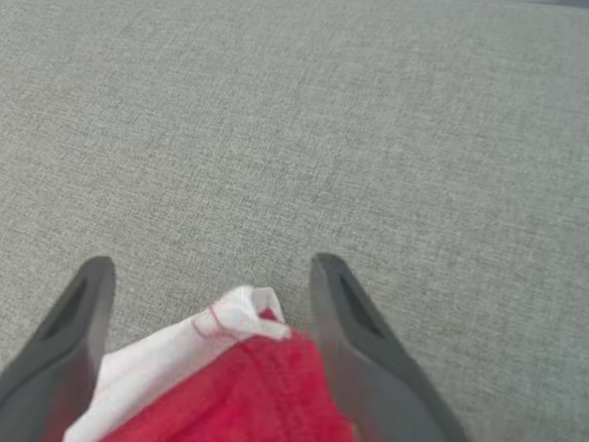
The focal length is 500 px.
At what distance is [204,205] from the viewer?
172 millimetres

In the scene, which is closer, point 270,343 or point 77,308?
point 77,308

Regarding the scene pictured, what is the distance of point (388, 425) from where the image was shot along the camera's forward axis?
74mm

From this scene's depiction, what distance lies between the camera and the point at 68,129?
0.654 ft

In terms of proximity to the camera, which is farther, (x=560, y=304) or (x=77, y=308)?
(x=560, y=304)

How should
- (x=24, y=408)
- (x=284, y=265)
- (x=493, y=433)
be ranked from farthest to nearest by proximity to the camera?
(x=284, y=265)
(x=493, y=433)
(x=24, y=408)

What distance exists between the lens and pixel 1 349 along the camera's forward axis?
0.166m

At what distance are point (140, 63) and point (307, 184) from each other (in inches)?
3.86

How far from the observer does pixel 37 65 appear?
22.1 cm

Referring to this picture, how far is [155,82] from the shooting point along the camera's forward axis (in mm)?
201

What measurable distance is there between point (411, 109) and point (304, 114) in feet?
0.117

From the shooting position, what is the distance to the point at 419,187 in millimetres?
161

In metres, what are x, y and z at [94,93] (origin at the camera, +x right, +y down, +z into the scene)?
(-0.087, -0.056, 0.205)

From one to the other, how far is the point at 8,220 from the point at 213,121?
9.4 cm

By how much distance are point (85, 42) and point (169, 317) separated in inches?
5.65

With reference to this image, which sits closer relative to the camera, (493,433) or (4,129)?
(493,433)

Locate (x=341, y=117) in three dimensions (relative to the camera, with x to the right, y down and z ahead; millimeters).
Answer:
(15, -36, 176)

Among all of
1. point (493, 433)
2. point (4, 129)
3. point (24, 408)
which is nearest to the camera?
point (24, 408)

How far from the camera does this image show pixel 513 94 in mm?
169

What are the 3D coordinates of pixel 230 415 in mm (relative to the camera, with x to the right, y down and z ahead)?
(-18, 55, 140)

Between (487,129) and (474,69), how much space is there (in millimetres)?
24

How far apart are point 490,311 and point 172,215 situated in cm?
10.3

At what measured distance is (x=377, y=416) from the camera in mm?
77
